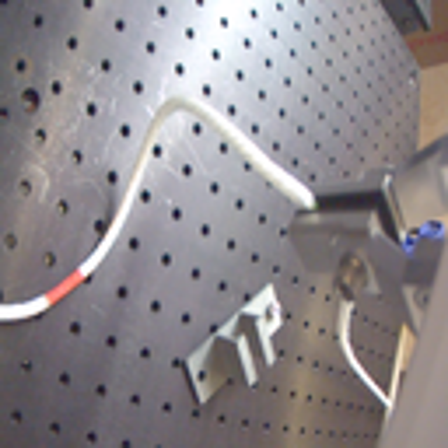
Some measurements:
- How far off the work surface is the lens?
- 22.0 cm.
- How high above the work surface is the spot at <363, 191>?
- 15.3 cm.
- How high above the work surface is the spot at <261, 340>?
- 2.8 cm.
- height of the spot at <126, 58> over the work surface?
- 0.0 cm.
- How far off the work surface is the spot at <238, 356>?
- 2.6 cm.
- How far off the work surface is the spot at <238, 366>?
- 2.2 cm.
